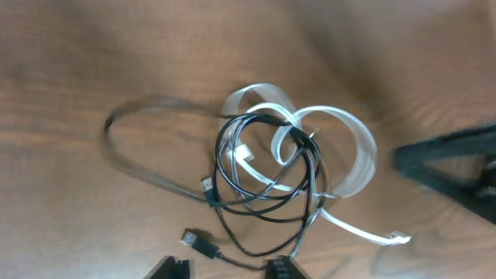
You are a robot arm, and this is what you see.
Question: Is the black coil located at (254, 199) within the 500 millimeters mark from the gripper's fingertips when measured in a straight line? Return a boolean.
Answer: True

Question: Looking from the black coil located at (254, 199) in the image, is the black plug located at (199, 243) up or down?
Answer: Down.

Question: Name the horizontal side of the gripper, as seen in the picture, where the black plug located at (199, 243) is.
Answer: Left.

